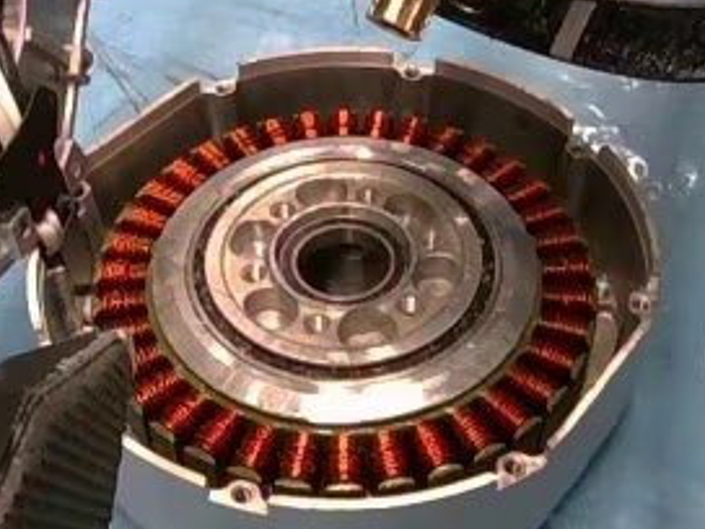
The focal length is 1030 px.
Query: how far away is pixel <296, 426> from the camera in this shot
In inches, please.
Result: Judging by eye, pixel <296, 426> is 5.5 inches from the camera.
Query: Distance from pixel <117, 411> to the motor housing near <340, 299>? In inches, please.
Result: Pixel <117, 411> lies at a distance from the motor housing near <340, 299> of about 2.2 inches.
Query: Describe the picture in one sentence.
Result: An open metal housing sits on a blue surface, holding a ring of copper-coloured coils around a silver metal hub, with a dark ridged gripper finger at the lower left.
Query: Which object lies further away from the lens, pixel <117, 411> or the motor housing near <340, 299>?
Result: Ranking pixel <117, 411> and the motor housing near <340, 299> by depth, the farther comes out as the motor housing near <340, 299>.
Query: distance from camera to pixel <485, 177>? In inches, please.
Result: The depth of pixel <485, 177> is 6.8 inches.
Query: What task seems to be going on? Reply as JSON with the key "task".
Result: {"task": "assembling or disassembling an electric motor"}
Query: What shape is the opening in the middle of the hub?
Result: The opening is round.
